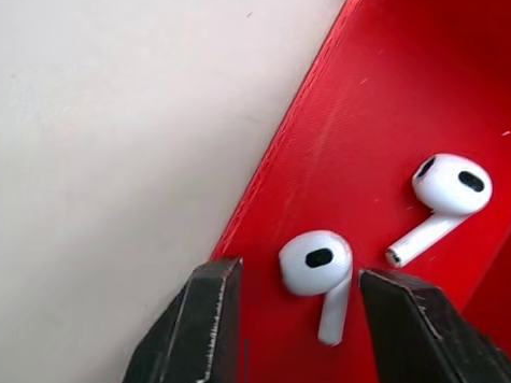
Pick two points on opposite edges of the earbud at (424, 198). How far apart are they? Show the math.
Real size ≈ 1.7 cm
Endpoints: (412, 181), (449, 232)
Size in pixels = √((449 − 412)² + (232 − 181)²) = 63 px
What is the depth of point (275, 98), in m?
0.107
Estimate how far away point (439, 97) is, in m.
0.112
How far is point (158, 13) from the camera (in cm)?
10.0
